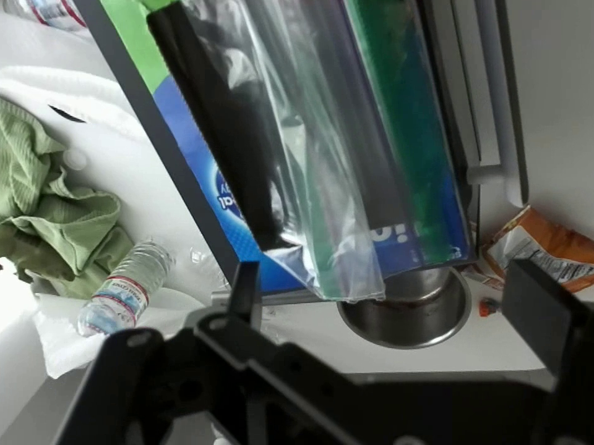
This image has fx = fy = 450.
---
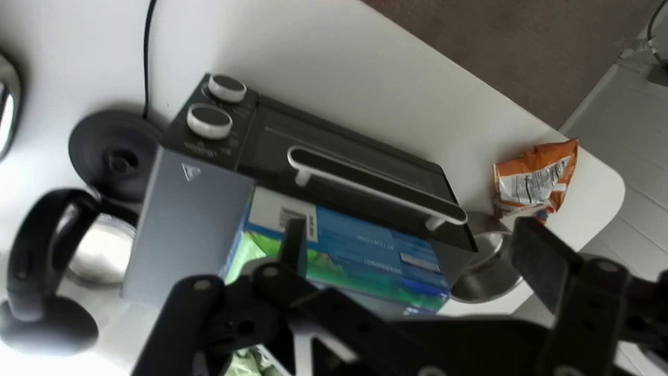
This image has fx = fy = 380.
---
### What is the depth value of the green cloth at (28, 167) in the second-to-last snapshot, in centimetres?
56.1 cm

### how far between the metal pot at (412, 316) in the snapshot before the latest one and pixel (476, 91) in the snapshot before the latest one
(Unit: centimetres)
27.8 cm

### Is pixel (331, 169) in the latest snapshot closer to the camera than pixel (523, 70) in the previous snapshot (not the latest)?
yes

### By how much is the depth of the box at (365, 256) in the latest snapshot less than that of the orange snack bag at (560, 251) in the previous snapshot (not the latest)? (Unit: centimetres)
15.6 cm

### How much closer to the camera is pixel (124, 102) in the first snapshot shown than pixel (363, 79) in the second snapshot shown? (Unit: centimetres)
12.1 cm

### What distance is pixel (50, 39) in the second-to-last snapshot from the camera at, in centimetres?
44.7 cm

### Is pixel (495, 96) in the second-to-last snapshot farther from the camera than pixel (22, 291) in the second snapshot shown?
no

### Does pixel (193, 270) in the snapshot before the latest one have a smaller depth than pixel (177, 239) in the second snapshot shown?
no

